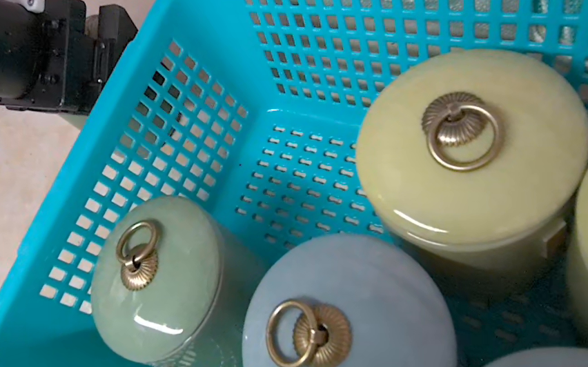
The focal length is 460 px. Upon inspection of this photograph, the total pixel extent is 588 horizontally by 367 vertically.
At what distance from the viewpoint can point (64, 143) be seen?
1.434 feet

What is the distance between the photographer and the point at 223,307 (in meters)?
0.215

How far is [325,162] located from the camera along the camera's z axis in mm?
317

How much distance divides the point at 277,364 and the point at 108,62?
209 millimetres

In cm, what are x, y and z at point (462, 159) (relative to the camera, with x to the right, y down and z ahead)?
(5.9, -0.8, 18.5)

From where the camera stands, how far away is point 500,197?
0.178 metres

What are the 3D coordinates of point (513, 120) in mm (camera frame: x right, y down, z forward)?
(76, -21, 186)

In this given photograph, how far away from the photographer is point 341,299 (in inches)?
6.99

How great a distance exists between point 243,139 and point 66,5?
14.5cm

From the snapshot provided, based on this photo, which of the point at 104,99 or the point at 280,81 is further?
the point at 280,81

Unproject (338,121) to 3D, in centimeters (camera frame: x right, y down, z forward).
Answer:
(2.6, -3.8, 32.3)

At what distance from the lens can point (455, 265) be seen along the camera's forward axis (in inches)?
7.82

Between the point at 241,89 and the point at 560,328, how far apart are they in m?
0.224

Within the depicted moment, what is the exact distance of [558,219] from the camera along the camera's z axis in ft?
0.587

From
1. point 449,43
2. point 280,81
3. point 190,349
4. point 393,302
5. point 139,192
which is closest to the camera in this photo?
point 393,302

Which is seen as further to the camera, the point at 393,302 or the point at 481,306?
the point at 481,306

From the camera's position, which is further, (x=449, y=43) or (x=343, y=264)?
(x=449, y=43)

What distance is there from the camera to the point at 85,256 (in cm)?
25.5

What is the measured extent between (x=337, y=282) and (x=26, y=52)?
0.227 metres

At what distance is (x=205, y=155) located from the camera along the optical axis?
0.332m

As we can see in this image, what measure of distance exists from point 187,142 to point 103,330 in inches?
5.93

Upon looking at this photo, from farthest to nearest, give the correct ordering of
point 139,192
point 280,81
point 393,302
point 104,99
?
point 280,81, point 139,192, point 104,99, point 393,302

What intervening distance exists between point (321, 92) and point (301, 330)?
178 millimetres
